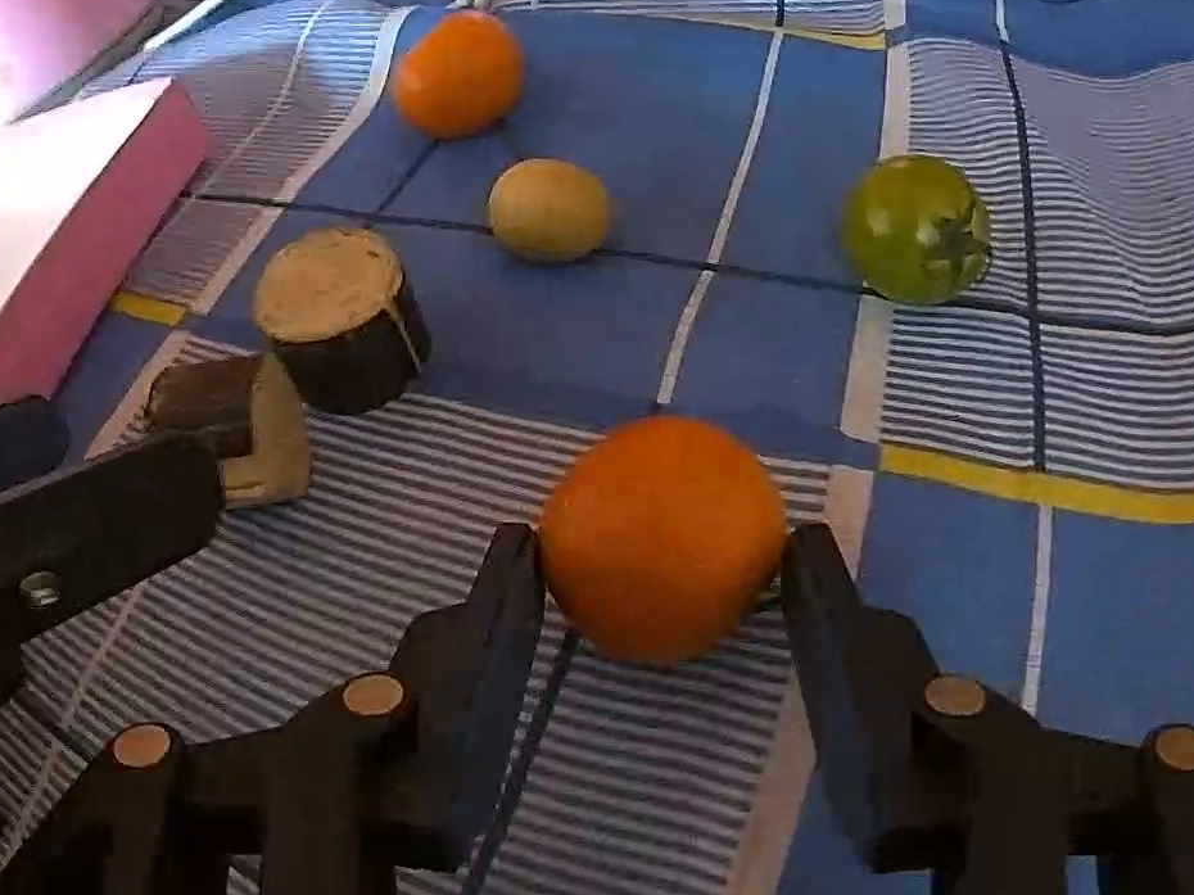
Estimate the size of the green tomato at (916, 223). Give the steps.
Real size ≈ 3.3 cm
Endpoints: (916, 154), (916, 306)
Apparent size = 306 - 154 = 152 px
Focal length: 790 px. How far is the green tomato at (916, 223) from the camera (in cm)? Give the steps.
Depth = focal length * real size / apparent size = 790 * 3.3 / 152 = 17.2 cm
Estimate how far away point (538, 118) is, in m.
0.23
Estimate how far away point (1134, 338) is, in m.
0.16
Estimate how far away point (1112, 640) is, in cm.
11.4
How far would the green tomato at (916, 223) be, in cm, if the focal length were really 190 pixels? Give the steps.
Depth = focal length * real size / apparent size = 190 * 3.3 / 152 = 4.1 cm
